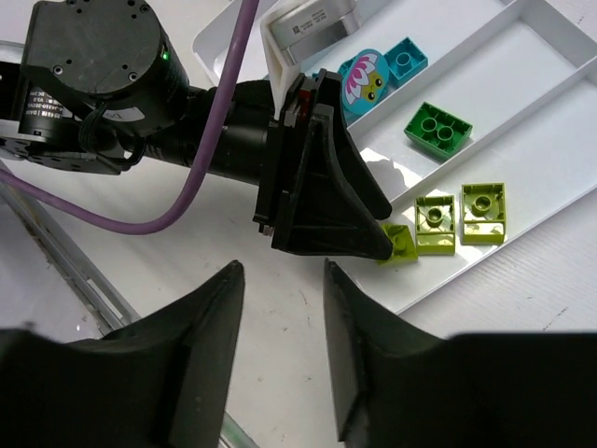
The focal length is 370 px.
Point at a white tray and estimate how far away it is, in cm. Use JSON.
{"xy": [513, 67], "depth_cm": 32.4}
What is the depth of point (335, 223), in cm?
24.7
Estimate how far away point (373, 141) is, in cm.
35.8
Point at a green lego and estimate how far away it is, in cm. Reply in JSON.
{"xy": [483, 200], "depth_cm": 30.0}
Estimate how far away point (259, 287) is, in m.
0.378
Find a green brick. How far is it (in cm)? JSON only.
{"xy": [436, 217], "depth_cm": 31.2}
